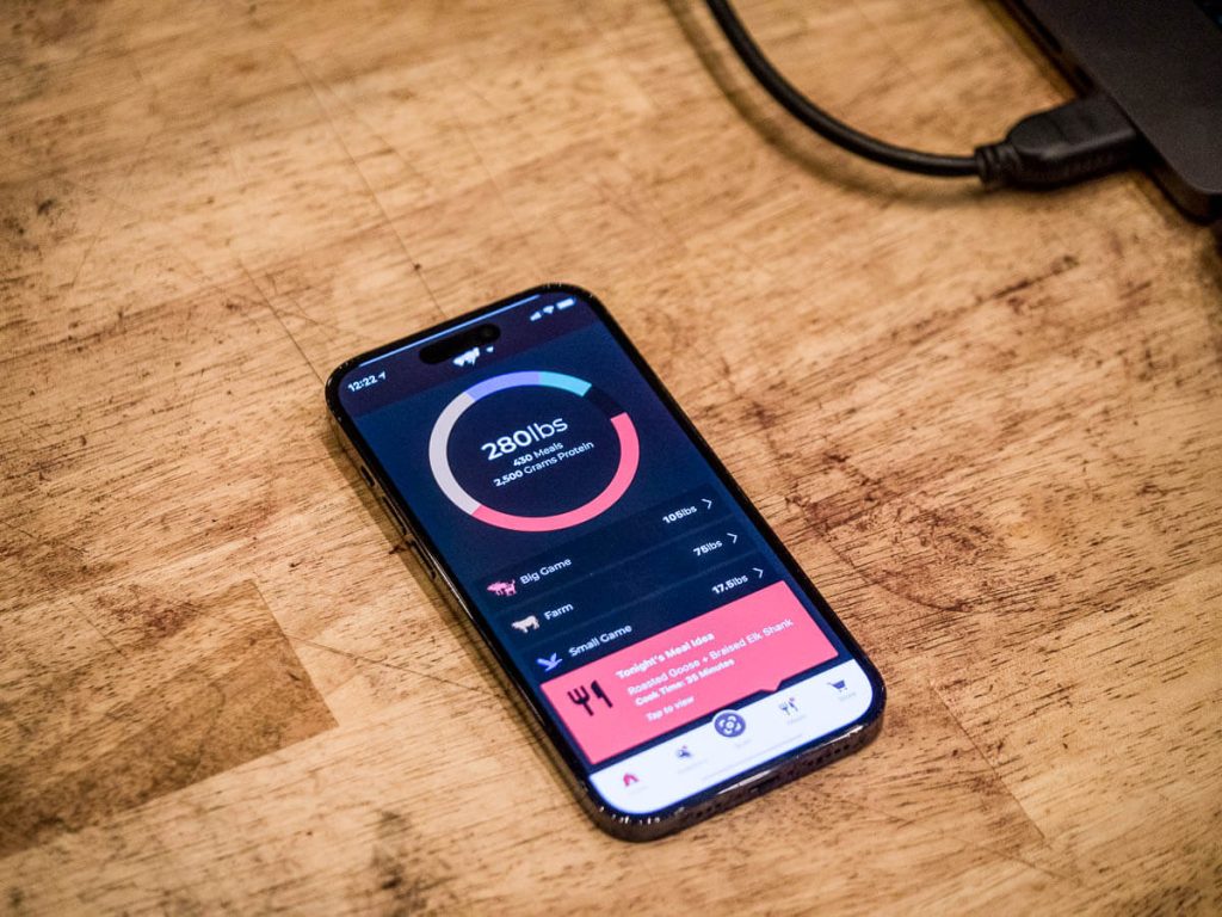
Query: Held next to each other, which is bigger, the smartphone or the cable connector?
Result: the smartphone
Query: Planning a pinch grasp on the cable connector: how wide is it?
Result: roughly 21 millimetres
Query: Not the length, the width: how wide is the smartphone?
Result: roughly 71 millimetres
